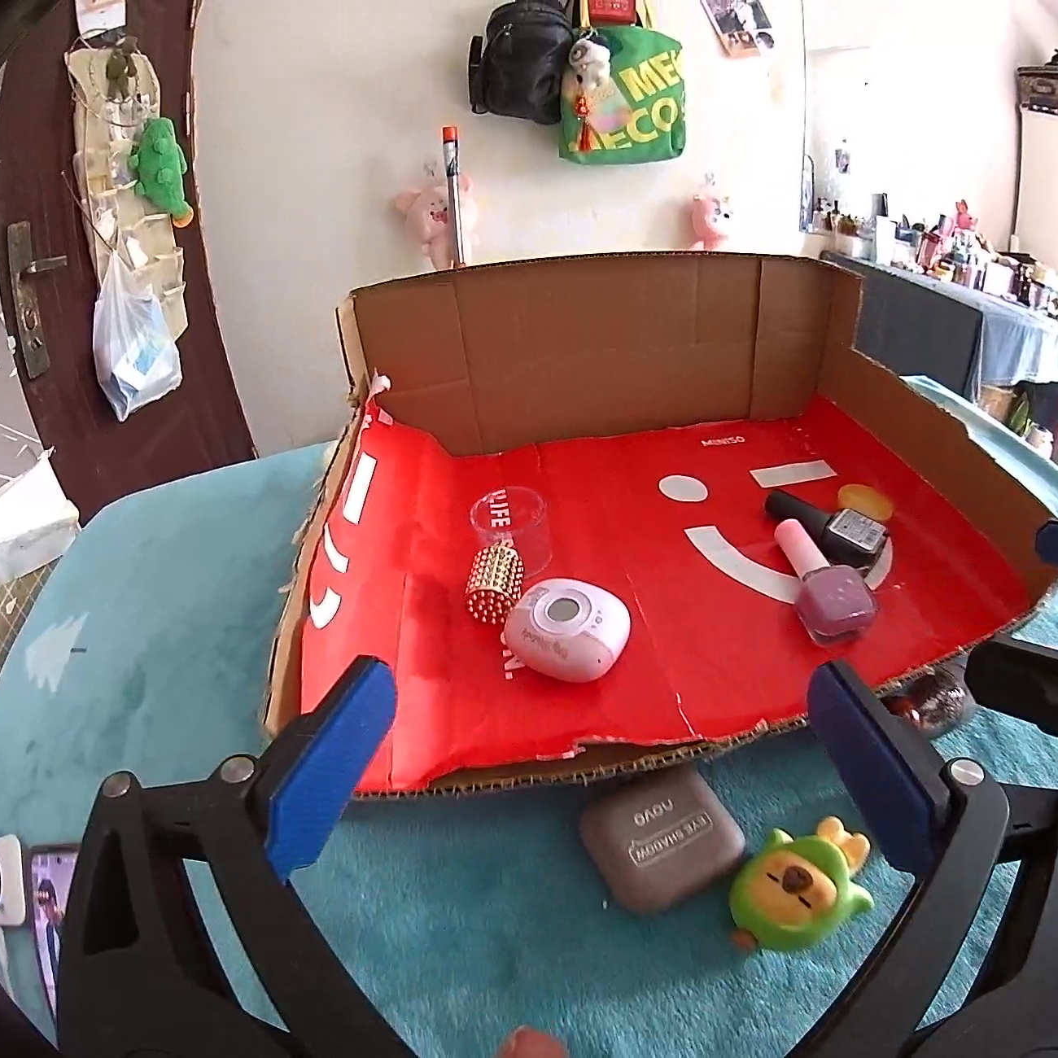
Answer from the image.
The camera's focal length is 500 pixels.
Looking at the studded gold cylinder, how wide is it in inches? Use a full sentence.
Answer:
For the studded gold cylinder, the width is 1.0 in.
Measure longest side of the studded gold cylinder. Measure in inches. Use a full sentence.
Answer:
The real-world length of the studded gold cylinder comes to approximately 1.5 in.
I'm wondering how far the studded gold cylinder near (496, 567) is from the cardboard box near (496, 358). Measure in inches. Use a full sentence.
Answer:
The cardboard box near (496, 358) and the studded gold cylinder near (496, 567) sit about 6.3 in from each other.
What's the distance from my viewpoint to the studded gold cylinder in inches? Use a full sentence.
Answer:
The distance between the camera and the studded gold cylinder comes out to 9.2 in.
